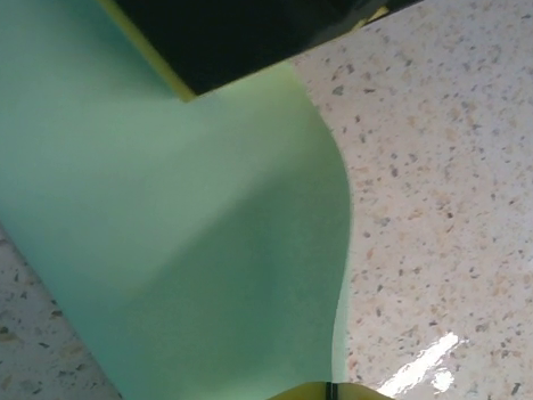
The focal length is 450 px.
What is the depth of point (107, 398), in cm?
12.4
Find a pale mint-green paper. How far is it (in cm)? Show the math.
Location: (183, 228)
Edge pixels: (26, 258), (292, 73)
Apparent span = √((292 − 26)² + (258 − 73)²) = 324 px
Real span ≈ 9.8 cm
Depth = focal length × real span ÷ apparent span = 450 × 9.8 ÷ 324 = 13.6 cm
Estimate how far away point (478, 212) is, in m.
0.17
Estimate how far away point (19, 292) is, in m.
0.12
